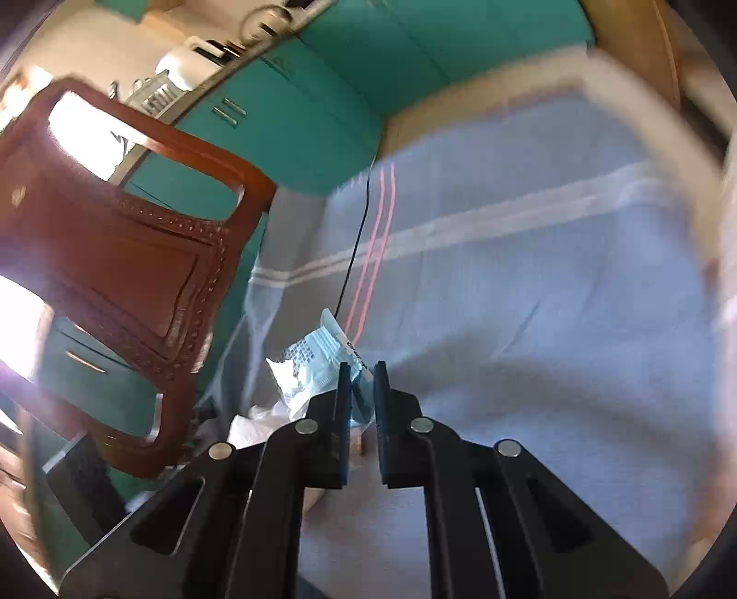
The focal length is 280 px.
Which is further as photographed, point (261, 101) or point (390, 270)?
point (261, 101)

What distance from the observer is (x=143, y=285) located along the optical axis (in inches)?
9.46

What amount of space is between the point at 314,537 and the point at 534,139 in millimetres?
322

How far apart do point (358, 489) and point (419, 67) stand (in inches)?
59.15

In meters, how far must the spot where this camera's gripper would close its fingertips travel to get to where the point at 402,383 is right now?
0.041

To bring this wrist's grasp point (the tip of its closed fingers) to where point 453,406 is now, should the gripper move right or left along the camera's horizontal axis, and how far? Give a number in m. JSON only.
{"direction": "right", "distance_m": 0.044}

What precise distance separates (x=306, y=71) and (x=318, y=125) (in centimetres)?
32.2

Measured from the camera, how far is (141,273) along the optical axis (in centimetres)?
24.1

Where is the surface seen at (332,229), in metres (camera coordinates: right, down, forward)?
(-0.036, -0.078, 0.309)

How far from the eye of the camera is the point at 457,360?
14.4 centimetres

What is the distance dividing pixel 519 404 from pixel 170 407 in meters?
0.308

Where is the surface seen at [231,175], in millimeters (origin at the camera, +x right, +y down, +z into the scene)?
(-184, -170, 333)

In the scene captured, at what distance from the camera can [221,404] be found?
0.276m

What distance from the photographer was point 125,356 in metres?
0.212

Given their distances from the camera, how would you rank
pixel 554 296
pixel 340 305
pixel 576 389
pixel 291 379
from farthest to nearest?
pixel 340 305, pixel 291 379, pixel 554 296, pixel 576 389

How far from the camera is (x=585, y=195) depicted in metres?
0.118

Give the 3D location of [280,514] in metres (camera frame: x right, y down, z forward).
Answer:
(-0.017, 0.044, 0.043)

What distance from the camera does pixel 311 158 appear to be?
2.939 ft

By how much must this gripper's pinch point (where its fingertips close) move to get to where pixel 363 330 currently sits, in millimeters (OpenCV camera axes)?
(-2, -14, 77)

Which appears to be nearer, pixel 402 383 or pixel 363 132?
pixel 402 383

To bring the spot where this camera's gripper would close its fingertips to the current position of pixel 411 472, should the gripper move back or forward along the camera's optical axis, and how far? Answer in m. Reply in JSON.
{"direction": "back", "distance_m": 0.066}

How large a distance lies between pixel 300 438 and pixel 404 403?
37 mm

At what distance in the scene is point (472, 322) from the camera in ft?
0.482

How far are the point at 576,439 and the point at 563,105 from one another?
23.1 centimetres

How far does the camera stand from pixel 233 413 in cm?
28.0

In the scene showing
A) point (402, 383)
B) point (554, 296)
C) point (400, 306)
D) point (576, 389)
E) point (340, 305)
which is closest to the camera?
point (576, 389)

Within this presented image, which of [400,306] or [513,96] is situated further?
[513,96]
